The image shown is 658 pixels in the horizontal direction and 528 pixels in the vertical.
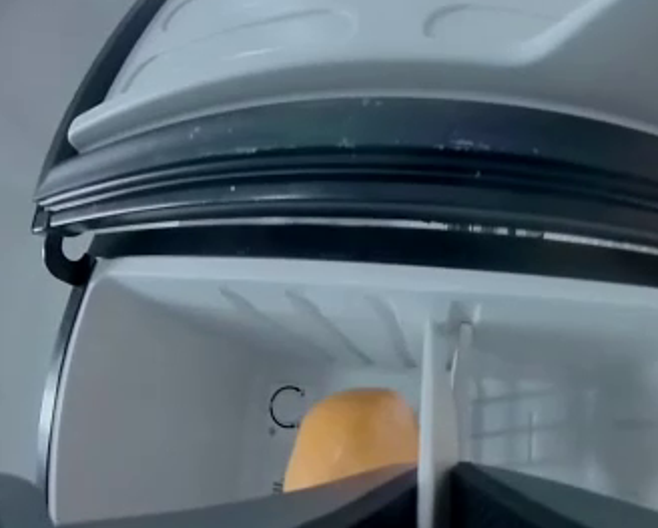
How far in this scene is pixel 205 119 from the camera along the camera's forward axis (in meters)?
0.121

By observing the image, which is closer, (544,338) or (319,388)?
(544,338)

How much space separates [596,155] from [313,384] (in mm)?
310

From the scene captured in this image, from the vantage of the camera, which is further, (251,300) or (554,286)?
(251,300)

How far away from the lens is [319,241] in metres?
0.135

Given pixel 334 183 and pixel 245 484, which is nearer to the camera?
pixel 334 183

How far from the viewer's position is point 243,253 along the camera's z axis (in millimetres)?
155

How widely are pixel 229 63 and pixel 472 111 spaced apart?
9.7 centimetres

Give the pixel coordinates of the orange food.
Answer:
(350, 438)

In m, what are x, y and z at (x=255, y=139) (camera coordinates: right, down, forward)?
(-0.027, -0.043, 0.111)

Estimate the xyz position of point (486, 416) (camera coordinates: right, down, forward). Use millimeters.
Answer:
(143, 147, 238)

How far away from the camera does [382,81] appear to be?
102 millimetres

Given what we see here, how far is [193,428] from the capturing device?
0.247 metres

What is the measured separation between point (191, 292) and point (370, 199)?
12.9 centimetres

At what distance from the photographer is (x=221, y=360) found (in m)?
0.285

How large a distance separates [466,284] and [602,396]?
23.4 cm

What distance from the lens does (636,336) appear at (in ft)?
0.348

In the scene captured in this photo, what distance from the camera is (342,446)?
11.5 cm
